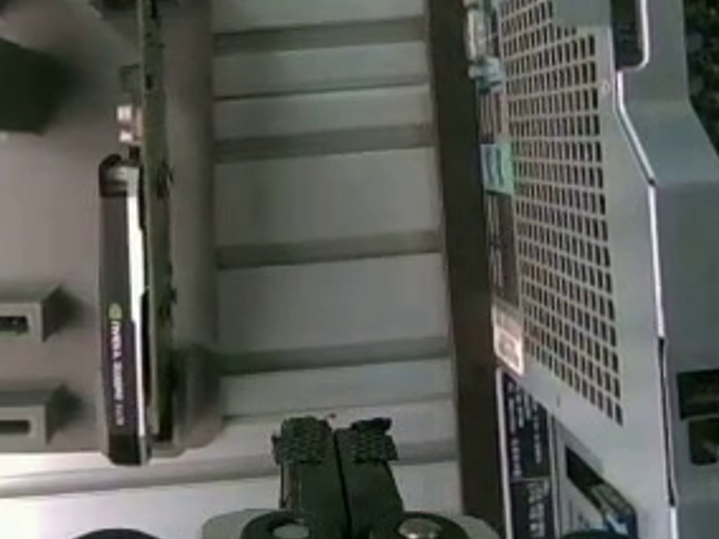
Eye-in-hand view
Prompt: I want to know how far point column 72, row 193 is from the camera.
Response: It's about 357 mm away.

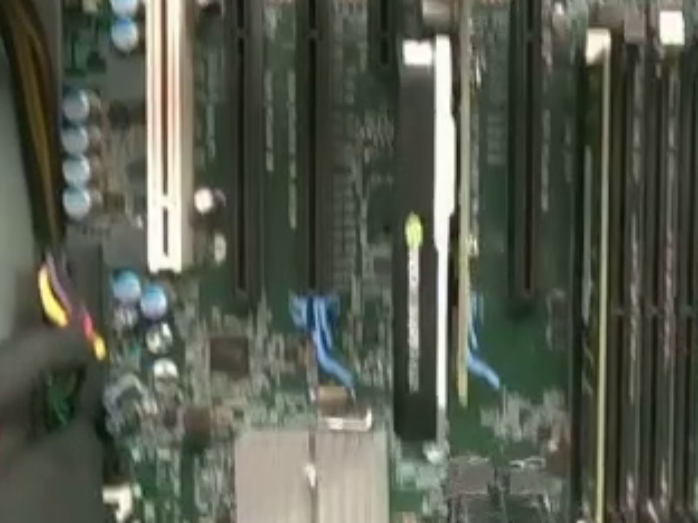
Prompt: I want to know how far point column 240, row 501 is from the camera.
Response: It's about 263 mm away.

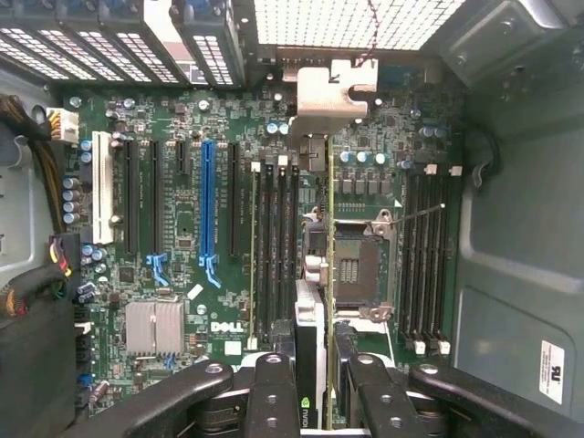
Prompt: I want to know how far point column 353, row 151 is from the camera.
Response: It's about 291 mm away.

